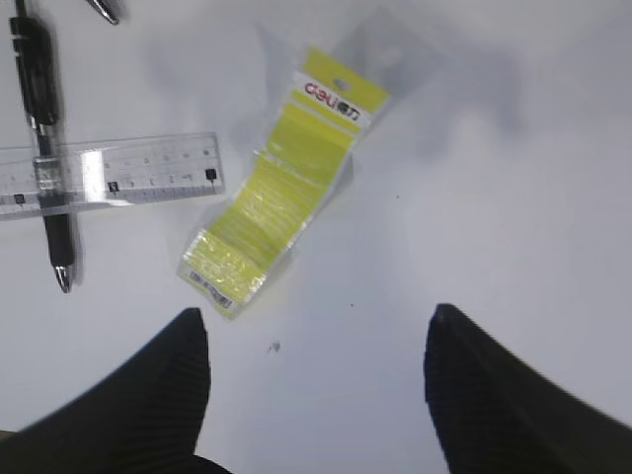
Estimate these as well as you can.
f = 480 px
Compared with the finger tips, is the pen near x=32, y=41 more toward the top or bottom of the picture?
Top
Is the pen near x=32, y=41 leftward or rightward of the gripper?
left
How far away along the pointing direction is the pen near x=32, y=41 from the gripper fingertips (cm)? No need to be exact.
15
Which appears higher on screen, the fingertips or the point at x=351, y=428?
The fingertips
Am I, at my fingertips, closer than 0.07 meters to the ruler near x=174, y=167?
No
